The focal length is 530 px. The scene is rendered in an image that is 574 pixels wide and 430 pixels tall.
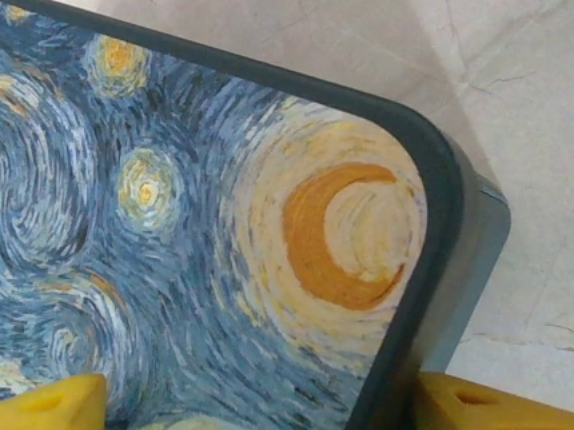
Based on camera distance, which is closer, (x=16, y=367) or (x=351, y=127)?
(x=351, y=127)

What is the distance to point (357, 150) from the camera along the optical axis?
0.067 meters

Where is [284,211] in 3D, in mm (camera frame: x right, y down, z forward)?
(0, 0, 72)

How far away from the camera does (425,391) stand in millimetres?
82

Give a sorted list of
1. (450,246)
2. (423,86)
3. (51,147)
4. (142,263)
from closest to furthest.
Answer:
1. (450,246)
2. (142,263)
3. (51,147)
4. (423,86)

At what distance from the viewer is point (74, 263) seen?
0.096 m

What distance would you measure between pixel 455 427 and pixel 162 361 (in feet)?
0.143

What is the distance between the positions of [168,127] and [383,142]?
34 millimetres

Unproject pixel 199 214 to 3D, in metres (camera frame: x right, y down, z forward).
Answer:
(-0.013, 0.000, 0.078)

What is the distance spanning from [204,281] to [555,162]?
9.3 centimetres

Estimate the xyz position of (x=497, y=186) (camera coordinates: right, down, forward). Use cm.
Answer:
(5.2, -0.7, 13.3)

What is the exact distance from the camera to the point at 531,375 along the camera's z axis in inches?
5.05

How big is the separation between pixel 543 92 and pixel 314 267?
91mm

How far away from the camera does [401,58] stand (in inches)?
5.77

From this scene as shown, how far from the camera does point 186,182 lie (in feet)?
0.259

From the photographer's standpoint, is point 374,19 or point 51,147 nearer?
point 51,147

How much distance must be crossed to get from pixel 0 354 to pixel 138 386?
0.047 meters

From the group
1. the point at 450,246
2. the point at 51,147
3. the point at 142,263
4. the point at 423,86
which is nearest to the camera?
the point at 450,246

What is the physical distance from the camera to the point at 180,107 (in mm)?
80

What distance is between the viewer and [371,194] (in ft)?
0.218

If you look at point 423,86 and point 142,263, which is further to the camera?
point 423,86

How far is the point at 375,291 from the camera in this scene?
0.067 meters
